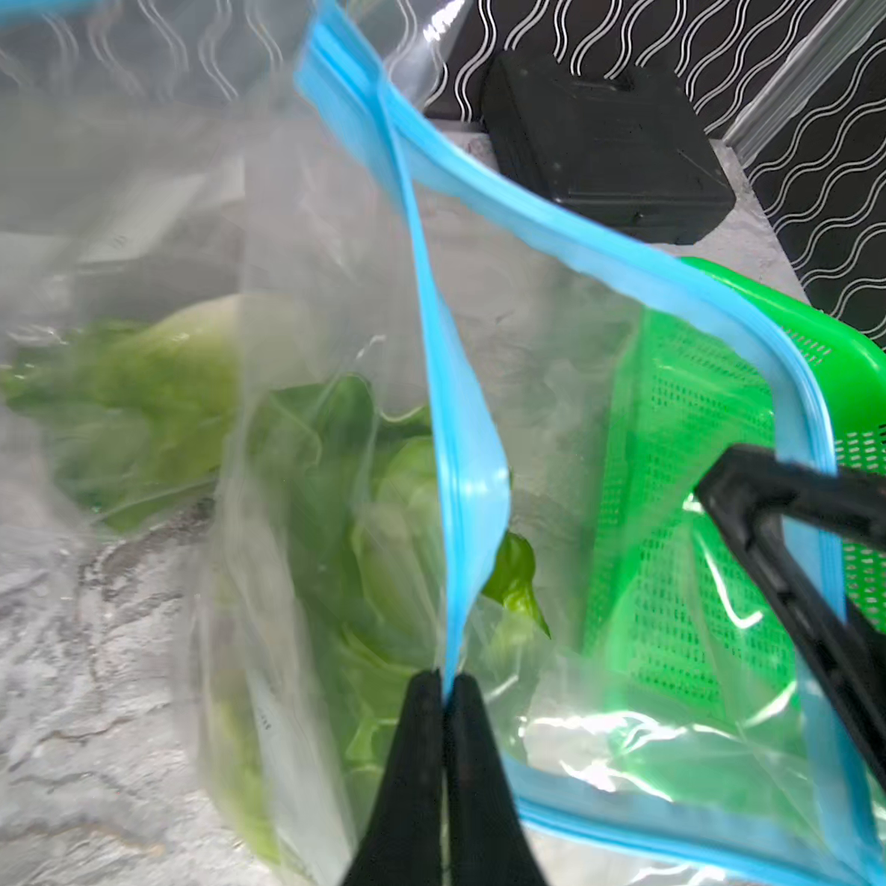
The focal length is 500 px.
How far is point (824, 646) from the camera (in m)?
0.128
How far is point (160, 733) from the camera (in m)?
0.290
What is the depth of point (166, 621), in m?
0.309
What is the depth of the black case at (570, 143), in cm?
53.0
